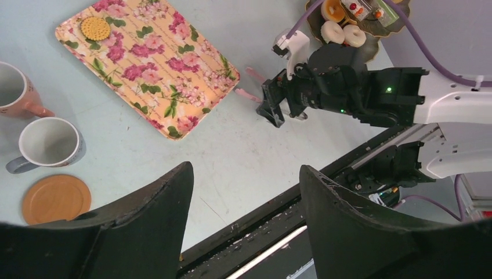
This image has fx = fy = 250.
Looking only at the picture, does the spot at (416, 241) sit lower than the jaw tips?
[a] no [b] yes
[b]
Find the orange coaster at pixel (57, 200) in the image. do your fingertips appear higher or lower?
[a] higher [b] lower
[a]
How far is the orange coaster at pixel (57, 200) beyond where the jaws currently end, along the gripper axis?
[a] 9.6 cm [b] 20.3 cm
[a]
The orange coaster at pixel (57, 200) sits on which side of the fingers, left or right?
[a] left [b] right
[a]
